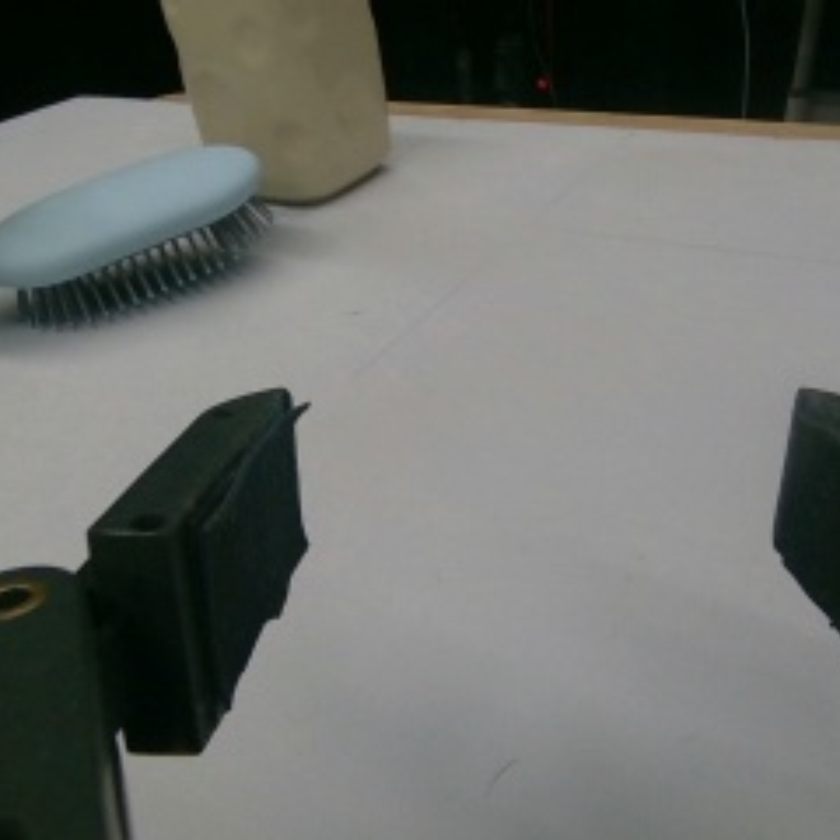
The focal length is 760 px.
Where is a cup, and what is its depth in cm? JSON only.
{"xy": [278, 82], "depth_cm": 34.8}
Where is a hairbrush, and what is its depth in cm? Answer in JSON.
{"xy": [99, 218], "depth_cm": 28.9}
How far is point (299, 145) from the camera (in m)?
0.366
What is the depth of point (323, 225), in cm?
36.5
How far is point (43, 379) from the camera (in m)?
0.271
